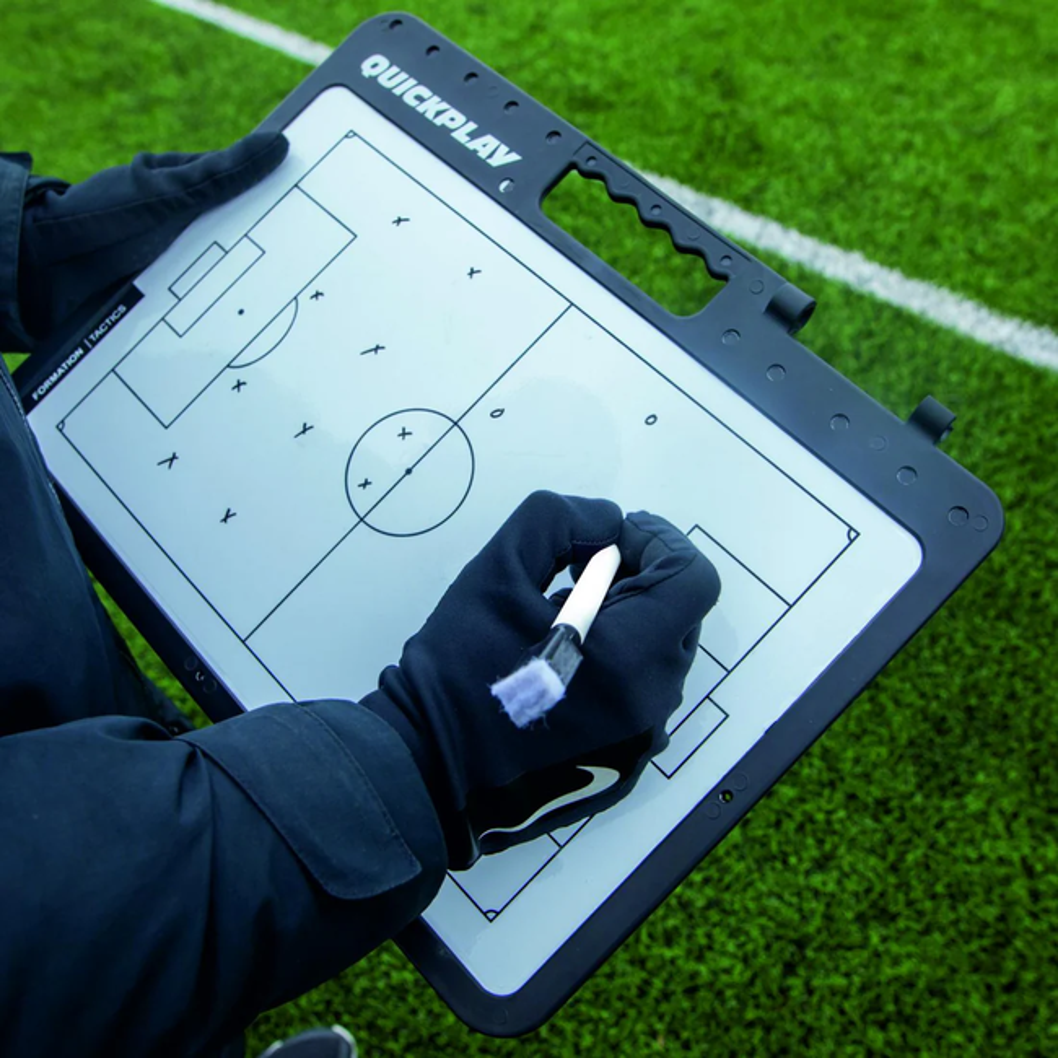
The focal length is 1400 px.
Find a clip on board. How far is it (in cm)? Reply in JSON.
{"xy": [492, 414], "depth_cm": 64.1}
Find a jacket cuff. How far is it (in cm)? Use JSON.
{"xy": [334, 793], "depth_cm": 53.9}
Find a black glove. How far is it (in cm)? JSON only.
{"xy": [599, 697], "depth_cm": 56.0}
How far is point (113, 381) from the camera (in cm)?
69.2
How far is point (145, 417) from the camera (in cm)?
68.1
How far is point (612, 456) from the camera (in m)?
0.624
